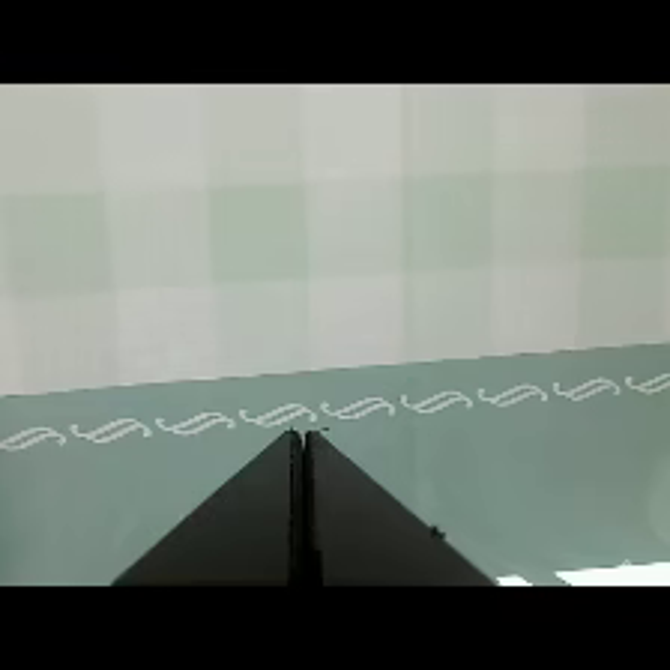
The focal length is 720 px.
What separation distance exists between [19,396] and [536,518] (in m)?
0.24

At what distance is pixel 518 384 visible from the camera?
32.4 centimetres

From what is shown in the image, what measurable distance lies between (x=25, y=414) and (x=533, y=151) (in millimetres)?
239

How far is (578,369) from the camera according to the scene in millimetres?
327

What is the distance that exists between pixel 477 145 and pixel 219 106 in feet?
0.35

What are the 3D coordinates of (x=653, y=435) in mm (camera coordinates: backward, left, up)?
(-339, -161, -42)

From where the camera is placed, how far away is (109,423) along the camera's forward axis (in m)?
0.30

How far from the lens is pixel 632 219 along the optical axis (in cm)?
31.6

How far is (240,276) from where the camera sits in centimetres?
29.7

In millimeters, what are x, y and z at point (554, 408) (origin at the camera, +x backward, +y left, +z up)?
(-329, -111, -28)

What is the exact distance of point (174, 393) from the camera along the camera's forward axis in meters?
0.30

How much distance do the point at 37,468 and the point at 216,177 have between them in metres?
0.14

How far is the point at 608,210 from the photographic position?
1.029 ft

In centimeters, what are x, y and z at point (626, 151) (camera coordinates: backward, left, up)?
(-31.0, -13.5, 8.4)

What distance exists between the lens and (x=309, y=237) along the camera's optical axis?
0.30m

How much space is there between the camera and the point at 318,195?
0.29 metres

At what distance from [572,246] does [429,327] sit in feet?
0.24

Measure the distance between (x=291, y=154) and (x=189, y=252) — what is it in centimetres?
5.7
